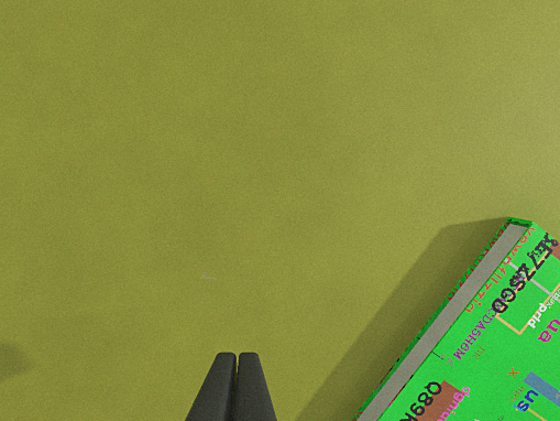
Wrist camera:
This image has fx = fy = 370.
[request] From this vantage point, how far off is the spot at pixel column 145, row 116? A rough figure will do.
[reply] Roughly 150 mm.
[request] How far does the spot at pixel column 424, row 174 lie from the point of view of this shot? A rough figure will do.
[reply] 169 mm, roughly.
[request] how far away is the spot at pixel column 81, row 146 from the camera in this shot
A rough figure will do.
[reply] 148 mm, roughly.
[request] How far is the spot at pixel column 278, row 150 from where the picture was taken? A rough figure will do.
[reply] It's about 159 mm away.
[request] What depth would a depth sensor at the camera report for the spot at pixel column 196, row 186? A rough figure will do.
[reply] Depth: 157 mm.
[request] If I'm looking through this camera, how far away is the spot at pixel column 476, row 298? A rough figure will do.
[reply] 164 mm or so.
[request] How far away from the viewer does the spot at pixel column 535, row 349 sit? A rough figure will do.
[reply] 171 mm.
